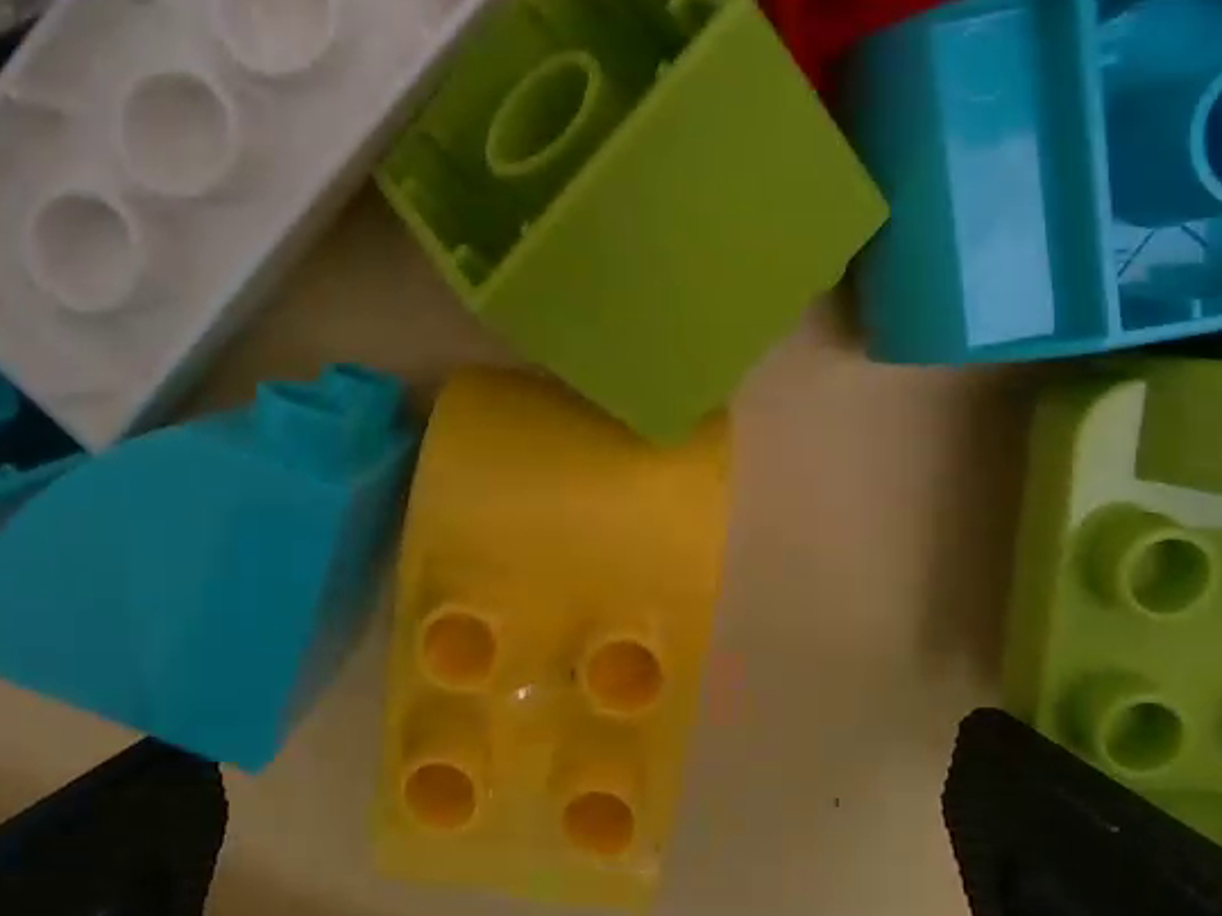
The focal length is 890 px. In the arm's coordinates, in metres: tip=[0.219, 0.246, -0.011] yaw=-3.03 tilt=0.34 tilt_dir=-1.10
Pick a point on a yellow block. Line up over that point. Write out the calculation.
Yellow block: pixel (549, 617)
Going straight down, the gripper lands at: (588, 765)
Gap right in the image ≈ -0.003 m
Gap up in the image ≈ 0.018 m
Image right, in the arm's axes = (cos(yaw), sin(yaw)) = (cos(-3.03), sin(-3.03)) = (-0.994, -0.111)
Image up, in the arm's axes = (-sin(yaw), cos(yaw)) = (0.111, -0.994)
Move = gap right · image right + gap up · image up = -0.003 · (-0.994, -0.111) + 0.018 · (0.111, -0.994) = (0.005, -0.018) m
New position = tip + move = (0.219, 0.246) + (0.005, -0.018) = (0.224, 0.228) m
Distance to move = √(0.005² + (-0.018)²) = 0.019 m
Lined up before moving (within 0.02 m)? 0.019 < 0.02, so yes
